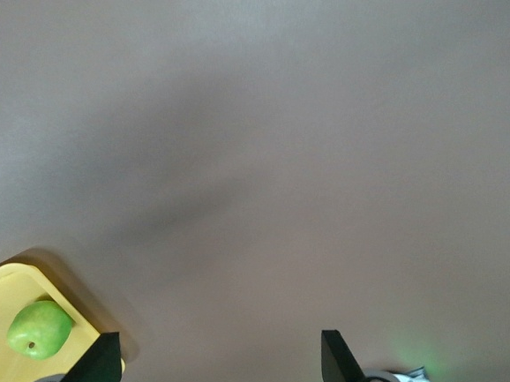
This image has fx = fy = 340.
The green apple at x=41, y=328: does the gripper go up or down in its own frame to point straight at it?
down

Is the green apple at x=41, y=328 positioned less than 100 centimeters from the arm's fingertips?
yes

